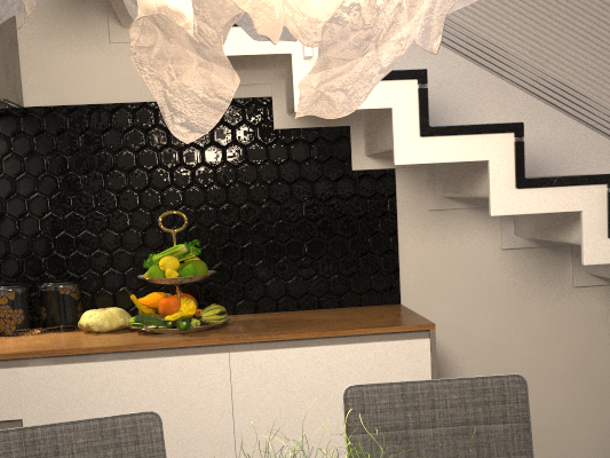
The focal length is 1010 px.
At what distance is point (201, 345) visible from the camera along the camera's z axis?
131 inches

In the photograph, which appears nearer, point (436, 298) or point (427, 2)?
point (427, 2)

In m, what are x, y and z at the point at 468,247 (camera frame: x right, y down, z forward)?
(0.65, 0.08, 4.04)

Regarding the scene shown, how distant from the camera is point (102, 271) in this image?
388 cm

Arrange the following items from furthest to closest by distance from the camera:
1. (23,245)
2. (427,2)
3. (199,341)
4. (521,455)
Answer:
(23,245)
(199,341)
(521,455)
(427,2)

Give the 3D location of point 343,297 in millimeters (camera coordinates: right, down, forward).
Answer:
(153, 268, 3976)

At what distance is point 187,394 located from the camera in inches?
131

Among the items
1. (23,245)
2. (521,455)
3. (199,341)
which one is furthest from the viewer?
(23,245)

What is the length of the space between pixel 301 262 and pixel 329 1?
2.51m

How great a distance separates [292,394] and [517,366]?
1153 millimetres

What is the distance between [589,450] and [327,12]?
313cm

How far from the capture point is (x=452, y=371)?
405 cm

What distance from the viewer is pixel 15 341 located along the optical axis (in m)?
3.53

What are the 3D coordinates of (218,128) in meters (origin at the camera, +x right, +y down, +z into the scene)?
(-0.33, -0.38, 3.90)

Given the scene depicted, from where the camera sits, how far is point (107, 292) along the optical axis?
12.7 ft

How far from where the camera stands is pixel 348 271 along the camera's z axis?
13.0 ft

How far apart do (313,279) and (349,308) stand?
0.60ft

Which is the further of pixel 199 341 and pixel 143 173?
pixel 143 173

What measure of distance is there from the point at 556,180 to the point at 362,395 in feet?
3.90

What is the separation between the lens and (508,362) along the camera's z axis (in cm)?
407

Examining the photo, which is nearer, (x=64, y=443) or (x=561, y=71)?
(x=64, y=443)

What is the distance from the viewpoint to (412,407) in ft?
7.52

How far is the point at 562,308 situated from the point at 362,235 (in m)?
0.88
